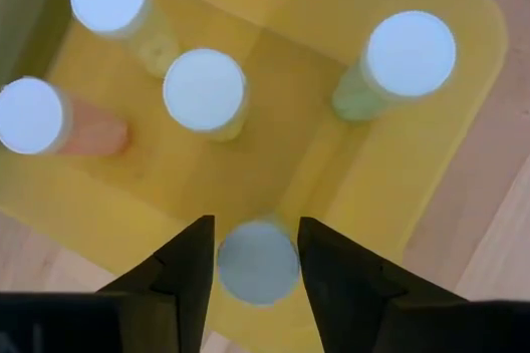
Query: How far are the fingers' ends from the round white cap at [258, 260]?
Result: roughly 12 mm
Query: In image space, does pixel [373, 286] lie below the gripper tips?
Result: yes
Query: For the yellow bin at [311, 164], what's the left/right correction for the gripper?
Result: 31 mm to the right
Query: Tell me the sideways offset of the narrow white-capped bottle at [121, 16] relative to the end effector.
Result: 45 mm to the left
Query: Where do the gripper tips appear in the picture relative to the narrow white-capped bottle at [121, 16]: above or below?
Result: below
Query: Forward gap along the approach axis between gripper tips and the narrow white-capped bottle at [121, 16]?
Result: roughly 19 mm
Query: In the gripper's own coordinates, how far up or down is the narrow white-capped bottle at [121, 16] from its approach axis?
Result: 68 mm up
